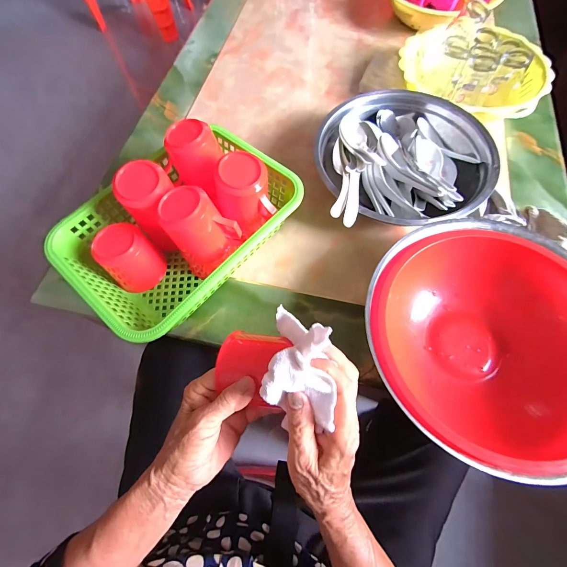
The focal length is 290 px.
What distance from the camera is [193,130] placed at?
383mm

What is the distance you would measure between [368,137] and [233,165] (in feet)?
0.819

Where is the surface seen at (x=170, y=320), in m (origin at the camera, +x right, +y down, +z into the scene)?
(-0.125, 0.041, 0.327)

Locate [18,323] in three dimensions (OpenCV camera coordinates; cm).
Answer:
(-93.3, 14.1, 103.7)

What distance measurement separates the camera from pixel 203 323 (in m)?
0.409

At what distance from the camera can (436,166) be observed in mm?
450

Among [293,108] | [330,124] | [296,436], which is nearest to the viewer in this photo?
[296,436]

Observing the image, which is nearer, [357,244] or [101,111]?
[357,244]

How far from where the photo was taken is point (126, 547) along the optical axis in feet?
0.820

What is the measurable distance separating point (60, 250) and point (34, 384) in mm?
675

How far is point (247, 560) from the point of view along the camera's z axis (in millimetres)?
282

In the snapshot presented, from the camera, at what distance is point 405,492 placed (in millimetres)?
390

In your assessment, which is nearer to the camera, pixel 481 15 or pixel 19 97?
pixel 481 15

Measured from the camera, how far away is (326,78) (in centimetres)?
60.9

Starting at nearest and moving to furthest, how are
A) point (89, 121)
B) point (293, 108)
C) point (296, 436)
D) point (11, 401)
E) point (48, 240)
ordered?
1. point (296, 436)
2. point (48, 240)
3. point (293, 108)
4. point (11, 401)
5. point (89, 121)

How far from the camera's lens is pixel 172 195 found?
0.341 m

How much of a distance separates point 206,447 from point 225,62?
29.33 inches

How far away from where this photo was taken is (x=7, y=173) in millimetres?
1165

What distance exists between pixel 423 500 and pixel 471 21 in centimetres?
76.4

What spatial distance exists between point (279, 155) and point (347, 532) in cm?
51.9

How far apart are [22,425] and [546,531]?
1462mm

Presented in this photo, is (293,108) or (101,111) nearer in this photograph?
(293,108)

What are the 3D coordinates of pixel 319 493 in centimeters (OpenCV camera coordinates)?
(2.8, 16.5, 23.1)
